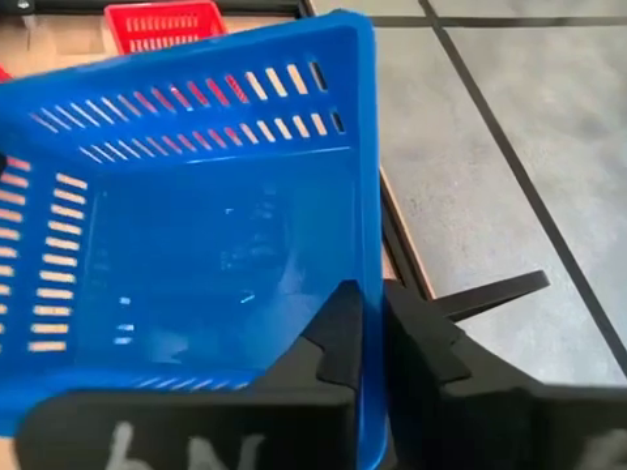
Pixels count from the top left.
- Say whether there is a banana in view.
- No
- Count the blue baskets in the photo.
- One
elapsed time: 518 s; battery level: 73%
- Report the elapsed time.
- 518 s
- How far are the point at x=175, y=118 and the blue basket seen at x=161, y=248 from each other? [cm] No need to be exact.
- 5 centimetres
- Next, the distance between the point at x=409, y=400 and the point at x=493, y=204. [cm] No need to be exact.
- 177 centimetres
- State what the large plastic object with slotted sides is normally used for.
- Holding or carrying items
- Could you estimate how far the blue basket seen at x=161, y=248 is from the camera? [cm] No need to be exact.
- 18 centimetres
